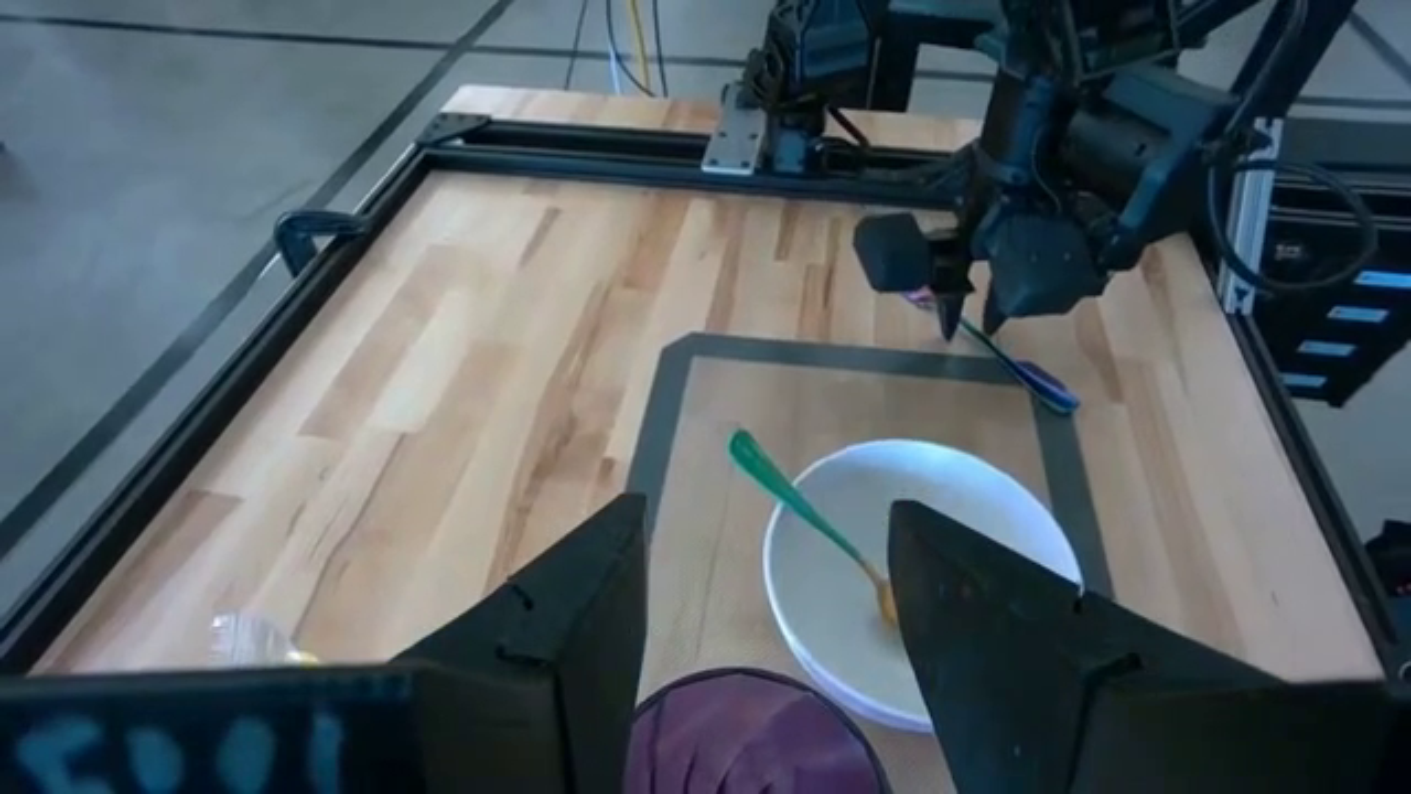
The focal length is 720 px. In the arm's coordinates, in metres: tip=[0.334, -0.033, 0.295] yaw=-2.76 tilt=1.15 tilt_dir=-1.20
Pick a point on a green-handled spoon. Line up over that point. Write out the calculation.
Green-handled spoon: at (805, 508)
Where the gripper would land: below the image
Error right in the image ≈ 0.042 m
Error up in the image ≈ 0.159 m
Image right, in the arm's axes = (cos(yaw), sin(yaw)) = (cos(-2.76), sin(-2.76)) = (-0.928, -0.372)
Image up, in the arm's axes = (-sin(yaw), cos(yaw)) = (0.372, -0.928)
Move = error right × image right + error up × image up = 0.042 × (-0.928, -0.372) + 0.159 × (0.372, -0.928) = (0.020, -0.163) m
New position = tip + move = (0.334, -0.033) + (0.020, -0.163) = (0.354, -0.196) m
Length of the move = √(0.020² + (-0.163)²) = 0.164 m
Lined up already (within 0.02 m)? 0.164 ≥ 0.02, so no
